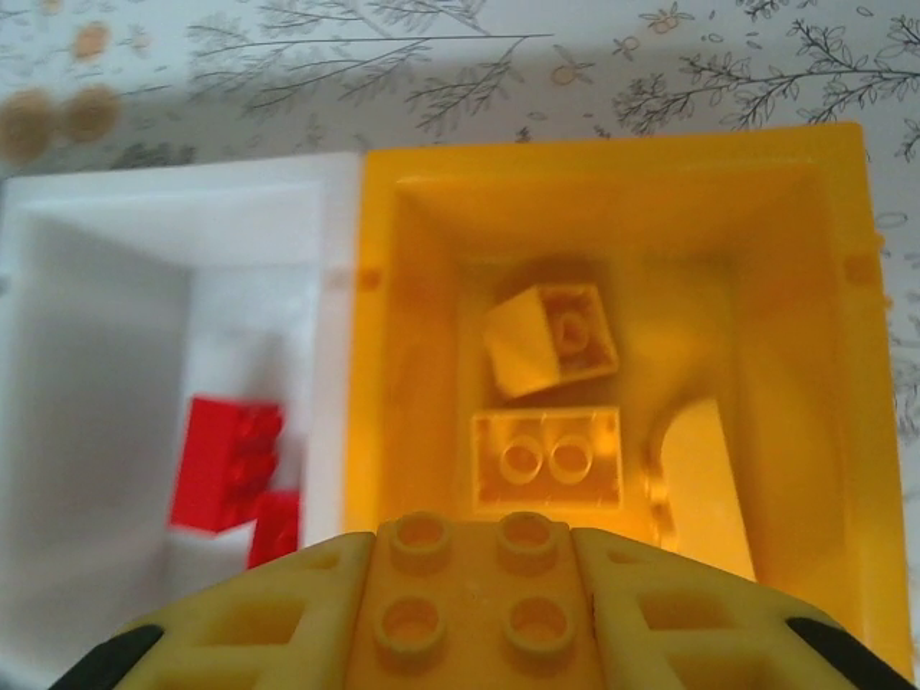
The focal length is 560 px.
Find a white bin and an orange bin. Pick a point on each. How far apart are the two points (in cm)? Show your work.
White bin: at (158, 288), depth ≈ 22.7 cm
Orange bin: at (726, 247), depth ≈ 18.6 cm
Offset in the image plane ≈ 21.2 cm
Depth offset = 22.7 - 18.6 = 4.1 cm
Total distance = √(offset in the image plane² + depth offset²) = √(21.2² + 4.1²) = 21.6 cm
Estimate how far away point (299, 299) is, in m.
0.232
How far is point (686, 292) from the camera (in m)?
0.199
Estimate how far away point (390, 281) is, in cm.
14.6
